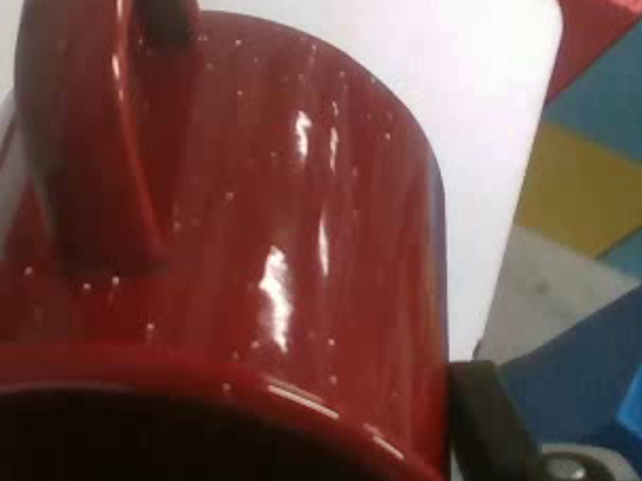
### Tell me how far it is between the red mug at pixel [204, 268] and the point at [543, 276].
It's about 103.8 cm.

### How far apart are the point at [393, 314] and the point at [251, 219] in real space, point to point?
Looks like 2.2 cm.

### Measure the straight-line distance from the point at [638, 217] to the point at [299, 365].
Roughly 100.7 cm.

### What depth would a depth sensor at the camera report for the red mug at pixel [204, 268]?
That's 14.2 cm.

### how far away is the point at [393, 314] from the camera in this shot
I'd say 15.9 cm.

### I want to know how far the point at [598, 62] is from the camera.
It's about 96.6 cm away.

